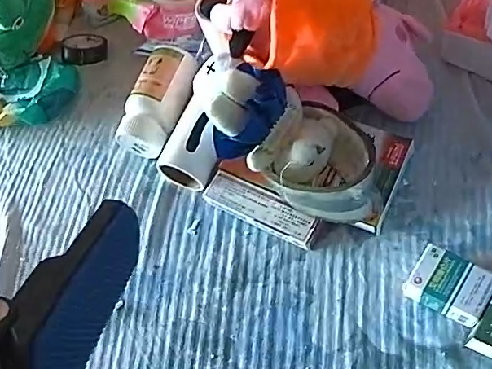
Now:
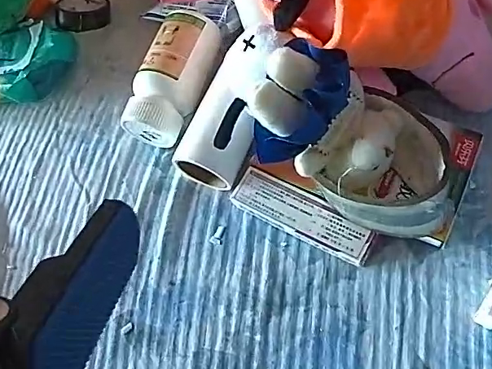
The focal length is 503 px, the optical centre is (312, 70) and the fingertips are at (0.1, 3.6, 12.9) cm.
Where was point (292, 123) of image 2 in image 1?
[240, 126]
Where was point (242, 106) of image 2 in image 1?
[206, 118]
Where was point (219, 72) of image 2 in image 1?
[193, 94]
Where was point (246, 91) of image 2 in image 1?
[207, 105]
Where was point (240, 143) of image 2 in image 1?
[209, 150]
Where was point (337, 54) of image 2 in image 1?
[273, 72]
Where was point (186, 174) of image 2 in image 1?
[169, 178]
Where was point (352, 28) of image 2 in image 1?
[284, 52]
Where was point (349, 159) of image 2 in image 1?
[289, 156]
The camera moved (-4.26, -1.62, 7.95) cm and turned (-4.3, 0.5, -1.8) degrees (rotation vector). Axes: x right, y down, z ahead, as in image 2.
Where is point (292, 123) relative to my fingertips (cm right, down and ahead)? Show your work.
In image 1: (240, 126)
Lens distortion: small
With the camera's turn undone = (240, 126) rotated by (4.3, -0.5, 1.8) degrees = (235, 86)
Disparity in x = 235 - 292 = -57 px
Pixels from centre = 235 - 312 = -77 px
Depth = (focal length * move right - pixels from centre * move ahead) / disparity = (503 * (-4.26) - (-77) * 7.95) / (-57) = (-2142.78 - (-612.15)) / (-57) = -1530.63 / (-57) = 26.9 cm
Right of the camera = (x - centre x) * depth / focal length = (292 - 312) * 26.9 / 503 = -1.1 cm
Down from the camera = (y - centre y) * depth / focal length = (123 - 70) * 26.9 / 503 = 2.8 cm
Offset = (right, down, depth) - fingertips = (-1.1, 2.8, 26.9) - (0.1, 3.6, 12.9) = (-1.2, -0.8, 14.0) cm
Is that point where the fingertips would close? no
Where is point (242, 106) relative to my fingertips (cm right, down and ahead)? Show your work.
In image 1: (206, 118)
Lens distortion: small
With the camera's turn undone = (206, 118) rotated by (4.3, -0.5, 1.8) degrees = (201, 77)
Disparity in x = 201 - 242 = -41 px
Pixels from centre = 201 - 312 = -111 px
Depth = (focal length * move right - pixels from centre * move ahead) / disparity = (503 * (-4.26) - (-111) * 7.95) / (-41) = (-2142.78 - (-882.45)) / (-41) = -1260.33 / (-41) = 30.7 cm
Right of the camera = (x - centre x) * depth / focal length = (242 - 312) * 30.7 / 503 = -4.3 cm
Down from the camera = (y - centre y) * depth / focal length = (106 - 70) * 30.7 / 503 = 2.2 cm
Offset = (right, down, depth) - fingertips = (-4.3, 2.2, 30.7) - (0.1, 3.6, 12.9) = (-4.4, -1.4, 17.8) cm
Is that point where the fingertips would close? no
